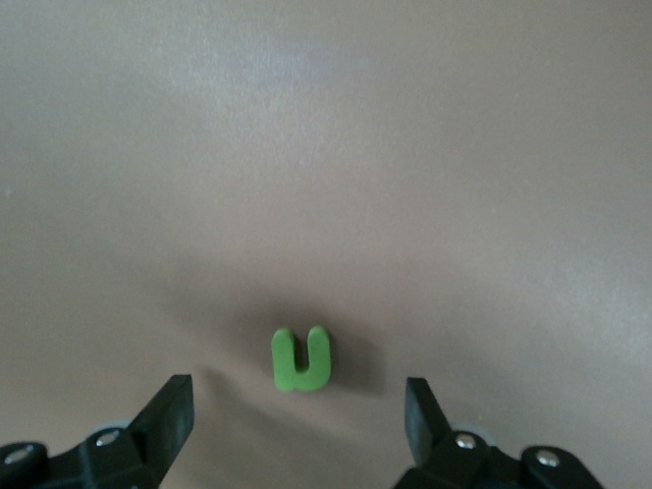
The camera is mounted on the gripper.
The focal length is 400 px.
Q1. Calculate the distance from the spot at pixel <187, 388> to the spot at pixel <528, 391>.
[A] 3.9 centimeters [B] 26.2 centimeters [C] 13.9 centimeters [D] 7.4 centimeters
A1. C

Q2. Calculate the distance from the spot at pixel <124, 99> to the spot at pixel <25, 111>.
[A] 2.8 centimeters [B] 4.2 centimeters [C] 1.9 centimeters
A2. B

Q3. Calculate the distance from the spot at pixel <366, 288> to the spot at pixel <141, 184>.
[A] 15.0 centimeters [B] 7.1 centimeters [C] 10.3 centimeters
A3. C

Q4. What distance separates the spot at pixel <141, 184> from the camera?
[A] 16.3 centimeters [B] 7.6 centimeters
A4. A

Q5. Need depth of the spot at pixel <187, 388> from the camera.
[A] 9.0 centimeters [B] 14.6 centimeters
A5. B

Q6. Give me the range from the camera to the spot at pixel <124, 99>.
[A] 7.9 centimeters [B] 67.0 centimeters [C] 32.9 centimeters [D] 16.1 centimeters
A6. D

